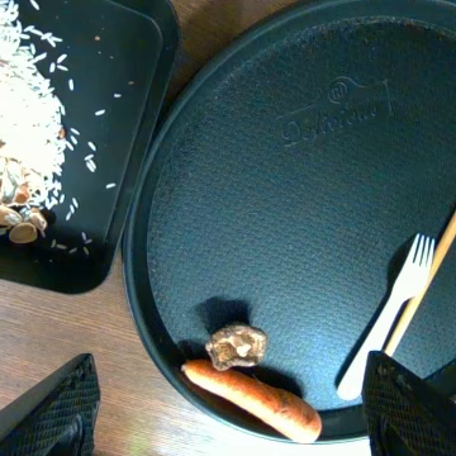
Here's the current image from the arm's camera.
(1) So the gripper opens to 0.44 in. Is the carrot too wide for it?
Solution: yes
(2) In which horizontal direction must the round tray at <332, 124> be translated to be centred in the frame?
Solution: left
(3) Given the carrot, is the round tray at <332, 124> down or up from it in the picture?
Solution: up
